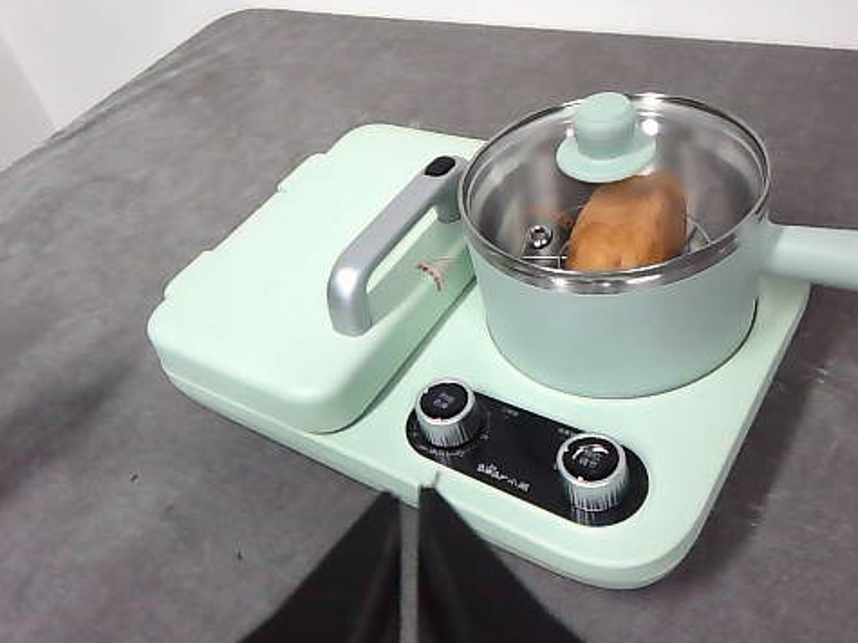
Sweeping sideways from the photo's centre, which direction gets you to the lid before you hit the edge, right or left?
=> right
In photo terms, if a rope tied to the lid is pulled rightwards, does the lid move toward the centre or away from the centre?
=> away from the centre
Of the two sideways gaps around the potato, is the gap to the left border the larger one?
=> yes
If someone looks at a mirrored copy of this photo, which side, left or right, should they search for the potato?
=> left
